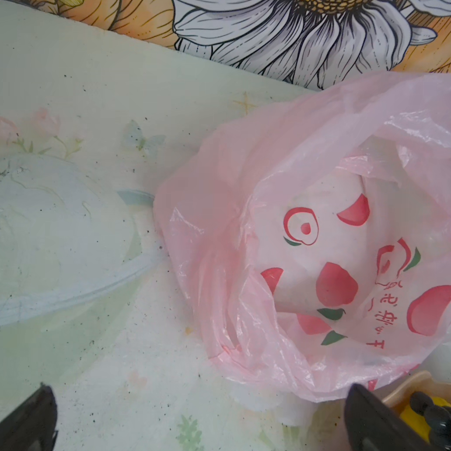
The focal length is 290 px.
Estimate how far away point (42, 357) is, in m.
0.235
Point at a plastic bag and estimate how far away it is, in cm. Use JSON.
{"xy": [361, 238], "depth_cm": 37.3}
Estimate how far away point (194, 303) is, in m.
0.248
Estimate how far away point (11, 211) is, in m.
0.257
